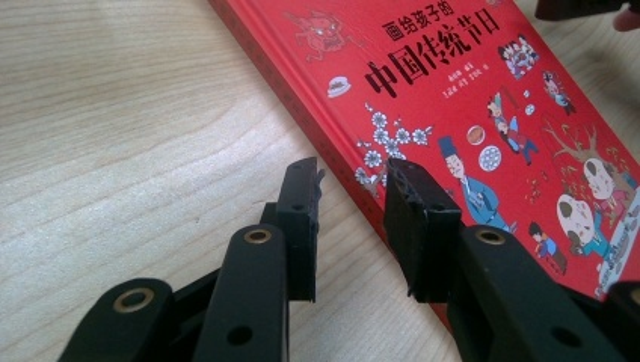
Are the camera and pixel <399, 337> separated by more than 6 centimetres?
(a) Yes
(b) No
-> a
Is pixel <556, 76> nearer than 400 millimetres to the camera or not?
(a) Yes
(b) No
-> a
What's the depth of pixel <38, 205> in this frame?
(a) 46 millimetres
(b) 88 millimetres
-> b
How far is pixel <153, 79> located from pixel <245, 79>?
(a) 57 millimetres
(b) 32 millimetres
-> b
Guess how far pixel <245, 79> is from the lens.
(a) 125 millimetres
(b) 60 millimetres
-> a
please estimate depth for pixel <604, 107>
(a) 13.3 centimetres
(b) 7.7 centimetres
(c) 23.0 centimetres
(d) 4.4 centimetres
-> c
